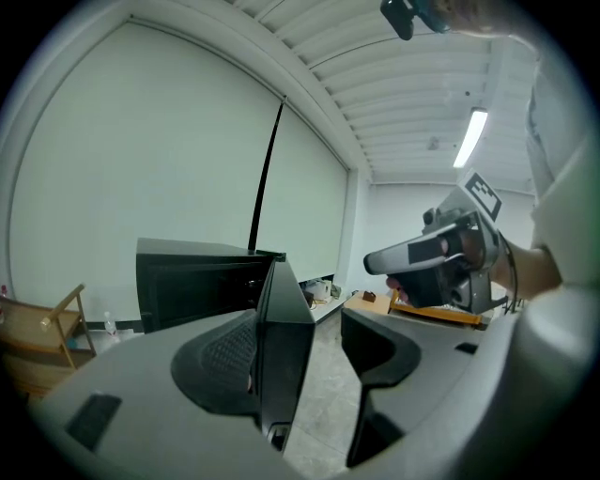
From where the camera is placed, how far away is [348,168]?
2518 millimetres

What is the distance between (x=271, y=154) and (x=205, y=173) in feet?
2.086

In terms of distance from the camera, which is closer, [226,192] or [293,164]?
[226,192]

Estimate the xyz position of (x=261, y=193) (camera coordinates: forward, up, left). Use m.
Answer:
(1.160, 0.396, 0.330)

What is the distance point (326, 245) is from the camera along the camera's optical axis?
6.988 ft

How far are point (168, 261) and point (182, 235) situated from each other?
28.44 inches

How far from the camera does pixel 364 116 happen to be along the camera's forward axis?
4.982ft

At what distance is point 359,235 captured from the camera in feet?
9.042

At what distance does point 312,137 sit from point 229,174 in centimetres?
128.3

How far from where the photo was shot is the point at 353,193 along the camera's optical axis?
98.08 inches

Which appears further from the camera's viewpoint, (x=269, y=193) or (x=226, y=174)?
(x=269, y=193)

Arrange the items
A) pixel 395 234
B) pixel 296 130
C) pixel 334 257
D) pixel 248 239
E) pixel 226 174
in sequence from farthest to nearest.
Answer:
pixel 395 234, pixel 334 257, pixel 296 130, pixel 248 239, pixel 226 174

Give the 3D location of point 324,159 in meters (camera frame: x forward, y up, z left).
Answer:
(1.880, 1.175, -0.354)

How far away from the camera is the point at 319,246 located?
1980 mm

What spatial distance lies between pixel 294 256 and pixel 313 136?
1575 mm

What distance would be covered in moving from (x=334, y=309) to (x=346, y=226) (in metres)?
1.460

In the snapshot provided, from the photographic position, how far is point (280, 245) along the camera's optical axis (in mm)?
1384

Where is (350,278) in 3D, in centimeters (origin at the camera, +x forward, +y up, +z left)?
(261.7, -75.1, -98.7)

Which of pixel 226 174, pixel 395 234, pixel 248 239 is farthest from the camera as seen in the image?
pixel 395 234

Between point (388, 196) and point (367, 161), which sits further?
point (388, 196)

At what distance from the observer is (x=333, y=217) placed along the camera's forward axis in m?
2.252

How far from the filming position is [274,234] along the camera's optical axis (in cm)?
131.7

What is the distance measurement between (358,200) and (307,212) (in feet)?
4.533
